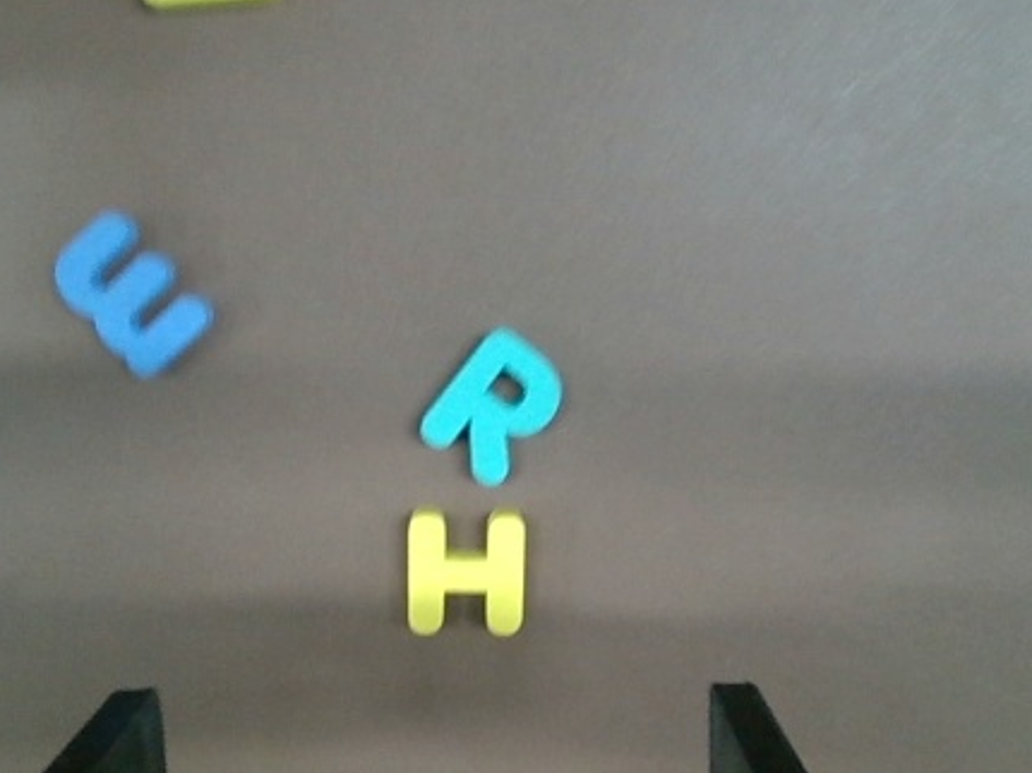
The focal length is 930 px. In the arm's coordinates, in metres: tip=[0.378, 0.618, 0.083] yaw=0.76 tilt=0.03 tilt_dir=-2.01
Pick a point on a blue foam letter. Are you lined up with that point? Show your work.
Blue foam letter: pixel (471, 404)
Where the gripper would land: (461, 556)
Gap right in the image ≈ 0.003 m
Gap up in the image ≈ 0.040 m
Image right, in the arm's axes = (cos(yaw), sin(yaw)) = (cos(0.76), sin(0.76)) = (0.725, 0.689)
Image up, in the arm's axes = (-sin(yaw), cos(yaw)) = (-0.689, 0.725)
Move = gap right × image right + gap up × image up = 0.003 × (0.725, 0.689) + 0.040 × (-0.689, 0.725) = (-0.025, 0.031) m
New position = tip + move = (0.378, 0.618) + (-0.025, 0.031) = (0.353, 0.649) m
Distance to move = √((-0.025)² + 0.031²) = 0.040 m
Lined up (within 0.02 m)? 0.040 ≥ 0.02, so no
